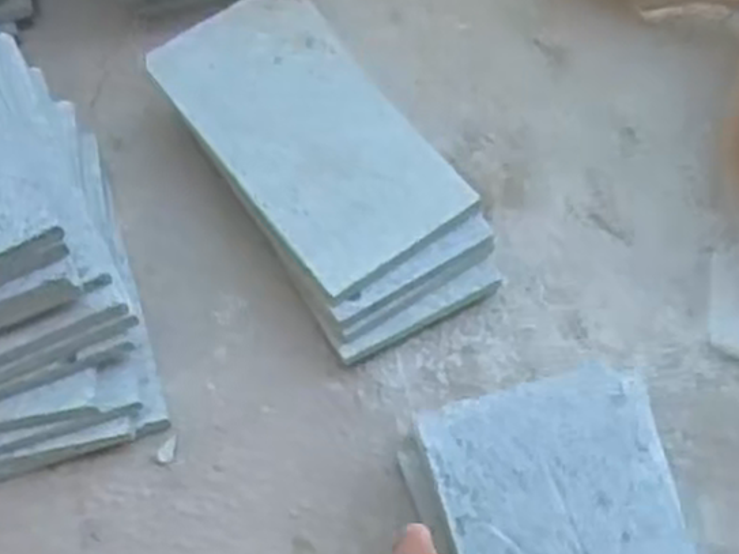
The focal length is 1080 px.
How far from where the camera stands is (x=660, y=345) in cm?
59.2

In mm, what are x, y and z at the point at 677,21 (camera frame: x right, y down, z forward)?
(192, -158, 694)

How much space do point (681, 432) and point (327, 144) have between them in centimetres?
24.8

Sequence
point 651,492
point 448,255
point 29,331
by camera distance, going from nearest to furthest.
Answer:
point 651,492 → point 29,331 → point 448,255

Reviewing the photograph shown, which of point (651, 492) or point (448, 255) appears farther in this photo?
point (448, 255)

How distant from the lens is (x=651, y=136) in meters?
0.647

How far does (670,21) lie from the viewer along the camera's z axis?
69.5 cm

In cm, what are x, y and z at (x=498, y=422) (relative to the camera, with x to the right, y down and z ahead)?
(6.0, 6.8, 50.2)

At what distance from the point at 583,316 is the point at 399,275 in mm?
109

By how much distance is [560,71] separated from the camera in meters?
0.685

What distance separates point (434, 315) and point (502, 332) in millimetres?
40

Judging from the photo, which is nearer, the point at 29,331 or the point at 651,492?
the point at 651,492

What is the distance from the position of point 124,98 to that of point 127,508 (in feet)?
0.896

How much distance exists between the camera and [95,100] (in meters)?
0.697

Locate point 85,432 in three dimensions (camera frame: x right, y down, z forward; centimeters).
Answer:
(-14.9, 8.2, 56.0)

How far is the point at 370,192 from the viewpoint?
0.594 m

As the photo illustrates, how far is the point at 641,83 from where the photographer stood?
2.190ft

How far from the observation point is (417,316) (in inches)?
23.30

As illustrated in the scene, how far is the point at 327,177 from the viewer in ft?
1.972

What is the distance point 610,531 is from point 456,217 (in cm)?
19.3

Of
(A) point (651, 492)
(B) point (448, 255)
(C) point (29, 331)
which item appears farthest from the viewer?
(B) point (448, 255)

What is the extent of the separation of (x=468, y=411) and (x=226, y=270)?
197 millimetres

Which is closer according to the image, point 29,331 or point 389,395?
point 29,331
